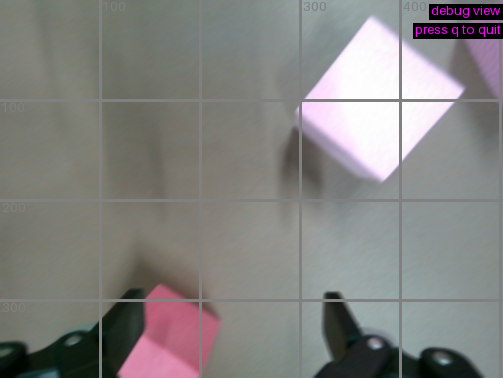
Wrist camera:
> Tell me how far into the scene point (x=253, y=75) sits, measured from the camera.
220 mm
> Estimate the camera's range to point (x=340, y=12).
209 mm
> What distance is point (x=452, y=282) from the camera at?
222 mm
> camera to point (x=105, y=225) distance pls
247 mm
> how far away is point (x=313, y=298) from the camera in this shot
234 mm
